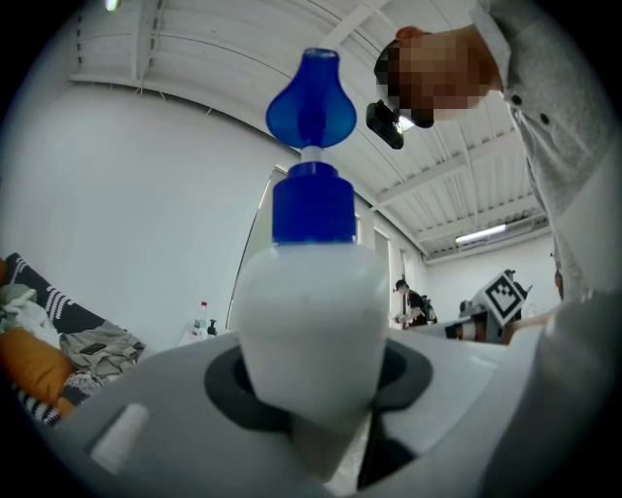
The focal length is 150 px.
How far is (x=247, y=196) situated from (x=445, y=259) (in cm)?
523.8

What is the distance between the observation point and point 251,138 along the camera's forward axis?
1.31m

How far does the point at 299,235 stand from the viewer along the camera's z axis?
70 mm

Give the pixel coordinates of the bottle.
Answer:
(309,321)

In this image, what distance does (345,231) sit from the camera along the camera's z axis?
73 mm

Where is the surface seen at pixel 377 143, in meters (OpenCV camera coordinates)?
(0.795, -1.292, 1.498)

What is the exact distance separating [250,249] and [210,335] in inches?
30.47

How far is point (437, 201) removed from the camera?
216.2cm

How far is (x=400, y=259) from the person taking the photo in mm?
3035

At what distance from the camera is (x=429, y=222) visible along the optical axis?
2.74 m

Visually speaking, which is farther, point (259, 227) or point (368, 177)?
point (368, 177)

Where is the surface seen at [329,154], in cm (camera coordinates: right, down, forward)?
(22.3, -124.4, 173.9)

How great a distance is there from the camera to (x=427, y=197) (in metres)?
2.14

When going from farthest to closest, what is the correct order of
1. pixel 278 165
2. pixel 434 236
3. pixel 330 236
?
pixel 434 236
pixel 278 165
pixel 330 236

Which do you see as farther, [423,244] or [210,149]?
[423,244]

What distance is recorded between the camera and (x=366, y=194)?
209.2cm

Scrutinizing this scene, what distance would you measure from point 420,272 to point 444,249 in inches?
53.77

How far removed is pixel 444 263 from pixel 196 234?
18.207ft
